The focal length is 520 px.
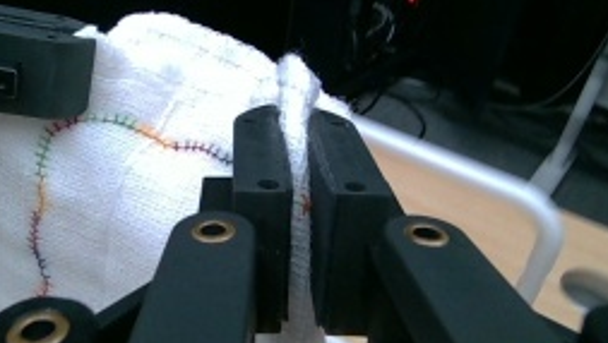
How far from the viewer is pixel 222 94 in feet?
0.466

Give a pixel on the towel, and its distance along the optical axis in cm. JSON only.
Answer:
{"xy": [126, 183], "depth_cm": 13.1}

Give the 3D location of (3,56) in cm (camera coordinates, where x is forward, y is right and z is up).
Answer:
(12.8, -7.9, 3.0)

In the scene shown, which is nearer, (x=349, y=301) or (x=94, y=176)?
(x=349, y=301)

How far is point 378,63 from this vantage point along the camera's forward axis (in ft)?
6.416

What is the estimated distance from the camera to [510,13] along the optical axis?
58.29 inches

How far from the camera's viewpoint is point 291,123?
4.42 inches

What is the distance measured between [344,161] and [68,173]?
92mm

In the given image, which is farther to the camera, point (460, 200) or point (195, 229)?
point (460, 200)

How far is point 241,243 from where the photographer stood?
70 millimetres

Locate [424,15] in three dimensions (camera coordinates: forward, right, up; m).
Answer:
(2.089, 0.470, 0.621)

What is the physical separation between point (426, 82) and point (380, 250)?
2128mm

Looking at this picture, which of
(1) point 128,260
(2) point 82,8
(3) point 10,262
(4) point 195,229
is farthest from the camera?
(2) point 82,8

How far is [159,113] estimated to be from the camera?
14.1 cm

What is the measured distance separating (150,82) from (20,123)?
42 mm

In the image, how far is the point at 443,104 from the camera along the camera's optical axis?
1987 millimetres

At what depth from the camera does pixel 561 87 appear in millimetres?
1912

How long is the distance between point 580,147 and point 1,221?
193.5 cm
